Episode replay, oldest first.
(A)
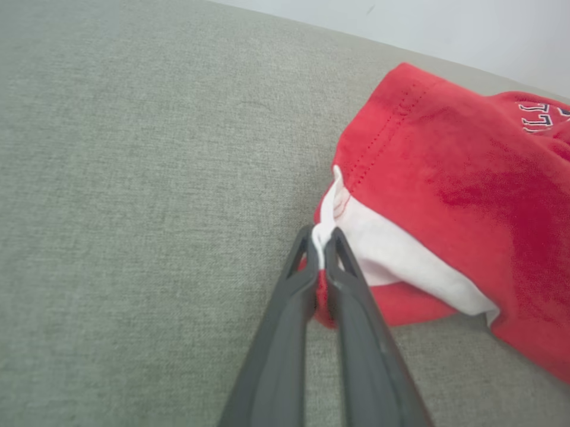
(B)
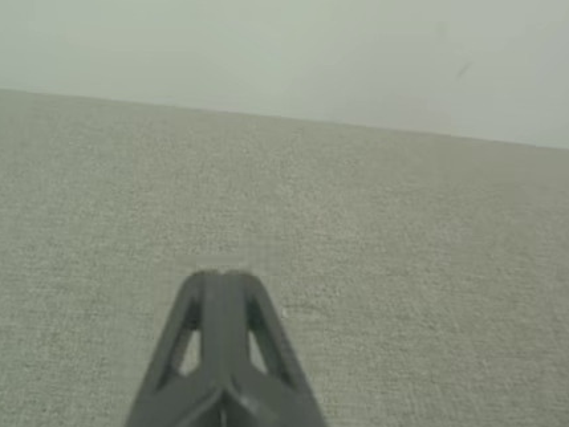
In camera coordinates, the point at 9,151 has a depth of 0.365 m.
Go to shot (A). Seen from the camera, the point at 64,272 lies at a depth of 0.115 m.
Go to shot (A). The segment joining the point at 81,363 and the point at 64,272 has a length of 0.037 m.
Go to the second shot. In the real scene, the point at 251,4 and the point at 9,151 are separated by 0.335 m, point to point.
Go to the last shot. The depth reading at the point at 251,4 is 0.629 m.
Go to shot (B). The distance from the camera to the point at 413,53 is 0.670 m.
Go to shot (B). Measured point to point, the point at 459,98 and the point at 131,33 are 0.337 m apart.
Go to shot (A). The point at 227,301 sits 0.119 m from the camera.
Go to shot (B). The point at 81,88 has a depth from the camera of 0.643 m.
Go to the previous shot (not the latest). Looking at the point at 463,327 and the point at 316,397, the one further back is the point at 463,327.
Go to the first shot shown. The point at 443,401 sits 0.111 m from the camera.
